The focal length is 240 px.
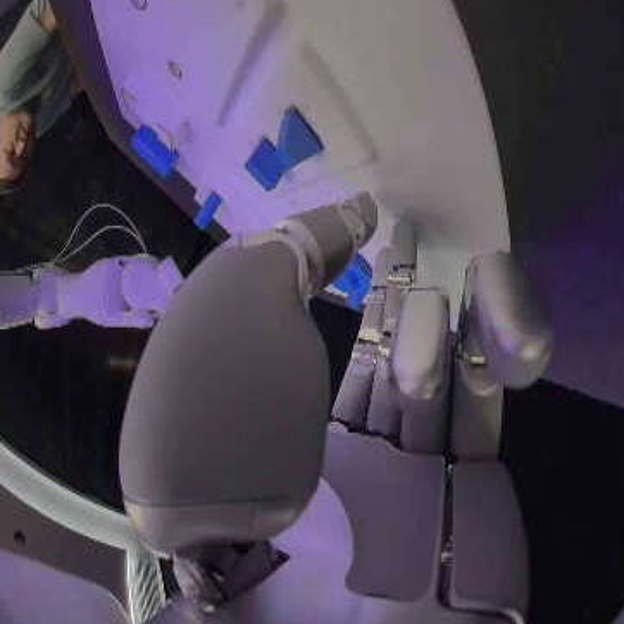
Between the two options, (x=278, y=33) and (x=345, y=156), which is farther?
(x=345, y=156)

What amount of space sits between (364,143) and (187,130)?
173mm

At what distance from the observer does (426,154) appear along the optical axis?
0.274 ft

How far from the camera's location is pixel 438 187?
93mm

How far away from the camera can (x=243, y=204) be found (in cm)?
24.8

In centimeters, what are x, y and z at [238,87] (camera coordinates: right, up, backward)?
(-4.1, 9.6, -9.9)

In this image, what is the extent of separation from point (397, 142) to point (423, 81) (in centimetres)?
2.8

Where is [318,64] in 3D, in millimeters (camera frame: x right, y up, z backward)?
(2, 80, -74)

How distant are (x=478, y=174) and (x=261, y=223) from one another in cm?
23.2

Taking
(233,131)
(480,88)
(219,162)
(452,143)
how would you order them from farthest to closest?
(219,162)
(233,131)
(452,143)
(480,88)

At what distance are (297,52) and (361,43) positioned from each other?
2.8 centimetres

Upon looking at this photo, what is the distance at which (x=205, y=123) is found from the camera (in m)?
0.15

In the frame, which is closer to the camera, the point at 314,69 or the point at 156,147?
the point at 314,69

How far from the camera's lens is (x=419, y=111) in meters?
0.07

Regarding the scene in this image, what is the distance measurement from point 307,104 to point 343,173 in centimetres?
4.2

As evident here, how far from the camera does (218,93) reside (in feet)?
0.36

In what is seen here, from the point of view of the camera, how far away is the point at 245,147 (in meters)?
0.15

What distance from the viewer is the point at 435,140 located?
0.249 ft

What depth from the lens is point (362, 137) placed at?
3.65 inches

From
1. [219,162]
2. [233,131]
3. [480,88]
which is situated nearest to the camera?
[480,88]

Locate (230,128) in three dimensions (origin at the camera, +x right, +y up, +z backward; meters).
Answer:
(-0.058, 0.102, -0.137)

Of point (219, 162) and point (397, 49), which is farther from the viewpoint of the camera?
point (219, 162)

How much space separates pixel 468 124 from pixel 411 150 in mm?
28
